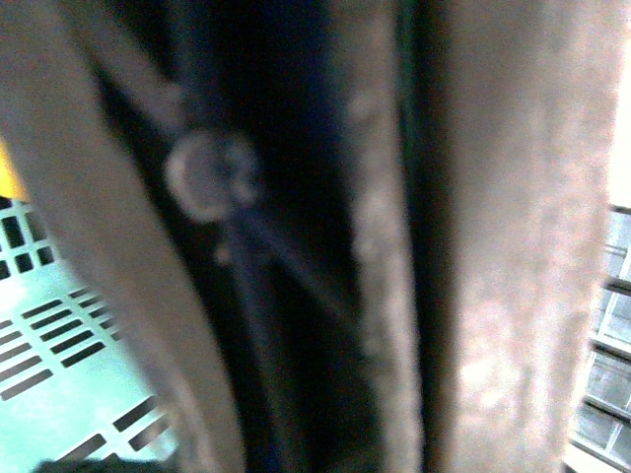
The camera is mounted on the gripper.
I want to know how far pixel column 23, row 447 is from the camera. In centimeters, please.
19.3

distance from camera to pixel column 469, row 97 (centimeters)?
5.6

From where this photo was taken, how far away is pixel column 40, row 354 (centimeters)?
23.4

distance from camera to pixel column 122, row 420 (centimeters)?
21.1

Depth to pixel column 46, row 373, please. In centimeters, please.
22.4

